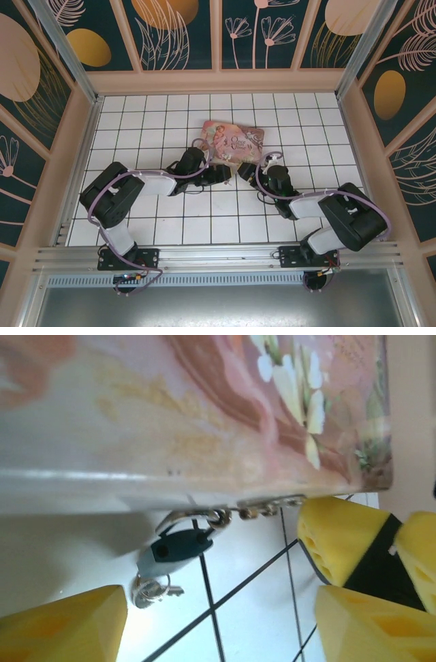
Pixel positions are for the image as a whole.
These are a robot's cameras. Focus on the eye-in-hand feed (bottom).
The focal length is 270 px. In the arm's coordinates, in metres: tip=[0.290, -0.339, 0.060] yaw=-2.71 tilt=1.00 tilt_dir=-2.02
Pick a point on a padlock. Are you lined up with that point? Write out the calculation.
Padlock: pixel (174, 545)
Going straight down, the gripper lands at: (140, 580)
Error right in the image ≈ -0.003 m
Error up in the image ≈ 0.018 m
Image right, in the arm's axes = (cos(yaw), sin(yaw)) = (cos(-2.71), sin(-2.71)) = (-0.908, -0.418)
Image up, in the arm's axes = (-sin(yaw), cos(yaw)) = (0.418, -0.908)
Move = error right × image right + error up × image up = -0.003 × (-0.908, -0.418) + 0.018 × (0.418, -0.908) = (0.010, -0.015) m
New position = tip + move = (0.290, -0.339) + (0.010, -0.015) = (0.300, -0.354) m
Distance to move = √(0.010² + (-0.015)²) = 0.018 m
Lined up (within 0.02 m)? 0.018 < 0.02, so yes
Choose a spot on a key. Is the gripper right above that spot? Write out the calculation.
Key: pixel (155, 591)
Going straight down, the gripper lands at: (140, 580)
Error right in the image ≈ 0.010 m
Error up in the image ≈ -0.007 m
Image right, in the arm's axes = (cos(yaw), sin(yaw)) = (cos(-2.71), sin(-2.71)) = (-0.908, -0.418)
Image up, in the arm's axes = (-sin(yaw), cos(yaw)) = (0.418, -0.908)
Move = error right × image right + error up × image up = 0.010 × (-0.908, -0.418) + (-0.007) × (0.418, -0.908) = (-0.012, 0.002) m
New position = tip + move = (0.290, -0.339) + (-0.012, 0.002) = (0.278, -0.337) m
Distance to move = √((-0.012)² + 0.002²) = 0.012 m
Lined up (within 0.02 m)? 0.012 < 0.02, so yes
